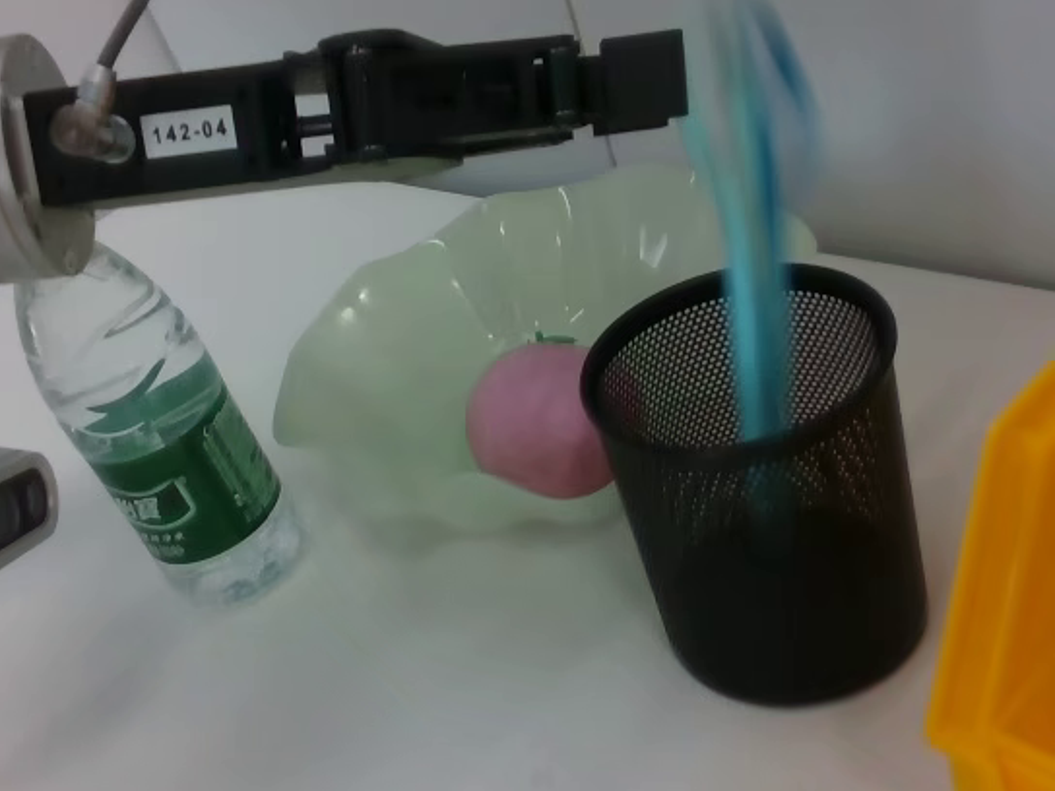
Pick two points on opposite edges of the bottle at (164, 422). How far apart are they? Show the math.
True span ~ 5.6 cm
Opposite edges: (93, 468), (224, 385)
Apparent span = sqrt((224 - 93)**2 + (468 - 385)**2) = 155 px
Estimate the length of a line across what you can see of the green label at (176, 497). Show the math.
True span ~ 5.6 cm
Opposite edges: (130, 523), (261, 450)
Apparent span = sqrt((261 - 130)**2 + (523 - 450)**2) = 150 px
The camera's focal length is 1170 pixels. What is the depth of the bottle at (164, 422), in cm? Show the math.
Depth = focal length * true span / apparent span = 1170 * 5.6 / 155 = 42.3 cm
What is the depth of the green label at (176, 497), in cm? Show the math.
Depth = focal length * true span / apparent span = 1170 * 5.6 / 150 = 43.7 cm
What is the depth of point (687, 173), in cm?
50.0
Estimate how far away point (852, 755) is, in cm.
32.9
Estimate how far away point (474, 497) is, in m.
0.399
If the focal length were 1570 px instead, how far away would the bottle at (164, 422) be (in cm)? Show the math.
Depth = focal length * true span / apparent span = 1570 * 5.6 / 155 = 56.7 cm
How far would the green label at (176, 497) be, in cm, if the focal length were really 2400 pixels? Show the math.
Depth = focal length * true span / apparent span = 2400 * 5.6 / 150 = 89.6 cm
